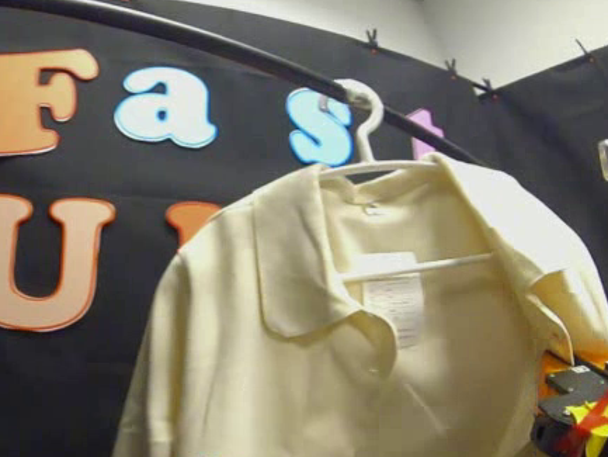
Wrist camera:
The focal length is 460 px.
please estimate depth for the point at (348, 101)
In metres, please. ~0.419 metres
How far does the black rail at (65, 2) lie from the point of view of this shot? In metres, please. ~0.227 metres
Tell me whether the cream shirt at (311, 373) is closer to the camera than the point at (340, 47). Yes
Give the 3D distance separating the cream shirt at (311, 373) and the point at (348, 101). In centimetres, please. ~27.3 centimetres
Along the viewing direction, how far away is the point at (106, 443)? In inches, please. ~34.5 inches
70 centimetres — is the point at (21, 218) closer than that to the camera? No
